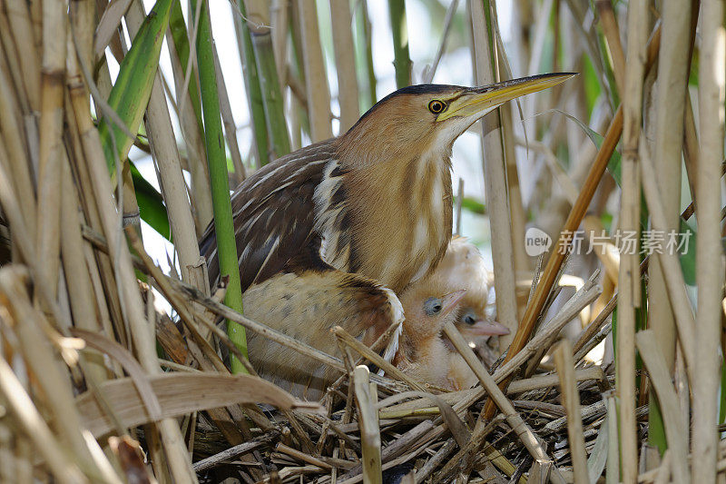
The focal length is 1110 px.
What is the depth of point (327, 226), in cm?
70.2
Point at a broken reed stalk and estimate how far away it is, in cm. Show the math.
Pixel: (572, 225)
Edge pixels: (487, 416), (659, 26)
Apparent size = √((659 − 487)² + (416 − 26)²) = 426 px
Real size ≈ 19.0 cm
Depth = focal length × real size ÷ apparent size = 1110 × 19.0 ÷ 426 = 49.5 cm
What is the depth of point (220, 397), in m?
0.48
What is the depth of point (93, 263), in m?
0.47
